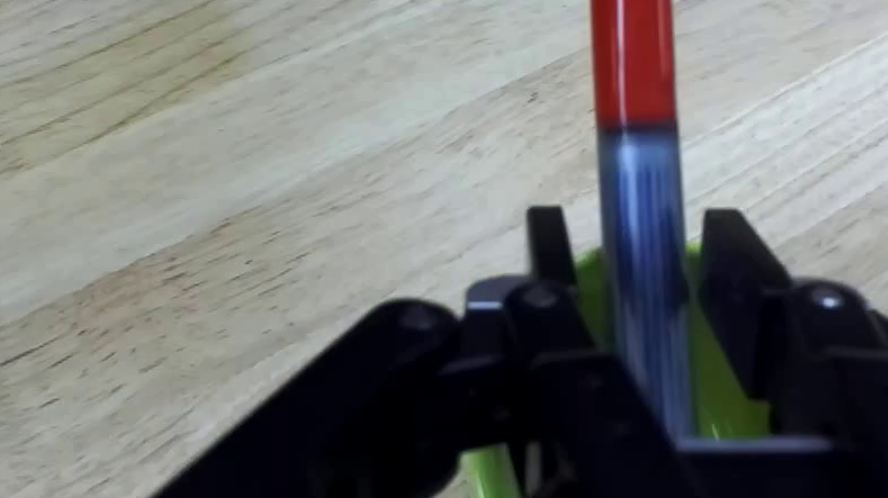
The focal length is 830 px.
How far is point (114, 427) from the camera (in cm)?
25.8
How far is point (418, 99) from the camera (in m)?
0.310
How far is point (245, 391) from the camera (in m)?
0.264
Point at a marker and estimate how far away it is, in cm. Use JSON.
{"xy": [639, 161], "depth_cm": 16.8}
